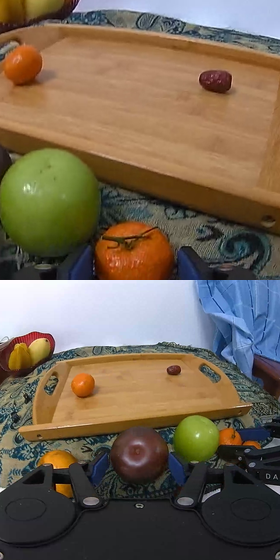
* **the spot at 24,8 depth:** 561 mm
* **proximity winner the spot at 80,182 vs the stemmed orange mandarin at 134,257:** The stemmed orange mandarin at 134,257
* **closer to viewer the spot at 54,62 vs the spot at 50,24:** The spot at 54,62
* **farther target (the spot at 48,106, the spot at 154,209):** The spot at 48,106
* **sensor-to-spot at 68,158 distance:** 174 mm
